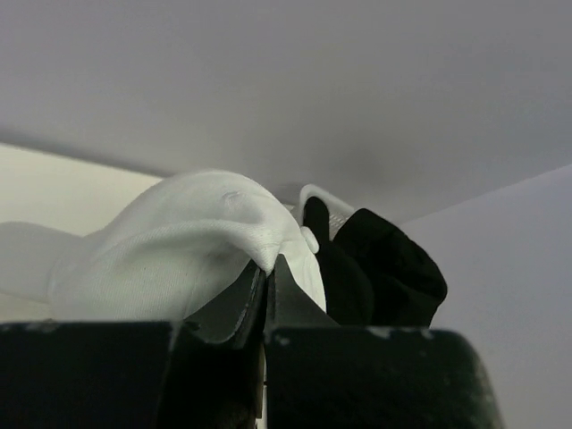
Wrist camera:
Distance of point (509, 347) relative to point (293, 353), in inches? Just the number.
38.0
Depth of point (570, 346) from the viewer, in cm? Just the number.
72.4
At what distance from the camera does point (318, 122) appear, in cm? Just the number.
45.8
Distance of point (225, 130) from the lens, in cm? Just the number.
44.2
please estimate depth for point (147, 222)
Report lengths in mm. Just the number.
157
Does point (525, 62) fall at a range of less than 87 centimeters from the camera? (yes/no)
yes
